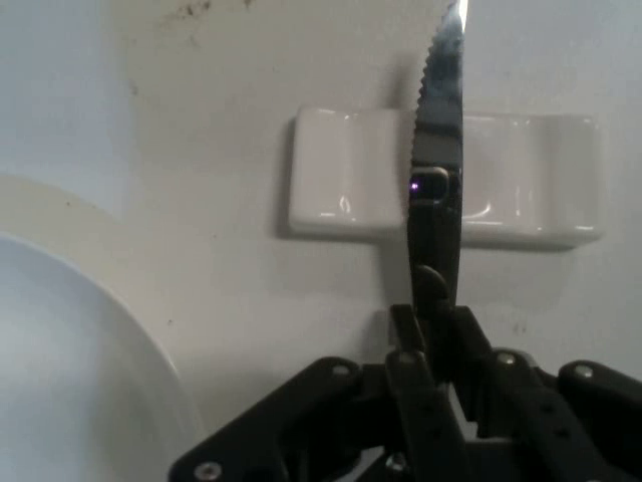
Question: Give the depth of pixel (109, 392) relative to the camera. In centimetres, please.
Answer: It's 20.7 cm away.

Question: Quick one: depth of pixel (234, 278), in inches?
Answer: It's 8.6 in away.

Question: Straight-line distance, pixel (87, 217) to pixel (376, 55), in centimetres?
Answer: approx 11.9 cm

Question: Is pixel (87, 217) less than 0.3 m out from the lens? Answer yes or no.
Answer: yes

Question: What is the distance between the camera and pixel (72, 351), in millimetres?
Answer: Close to 208 mm.

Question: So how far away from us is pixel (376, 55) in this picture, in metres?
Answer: It's roughly 0.223 m from the lens.

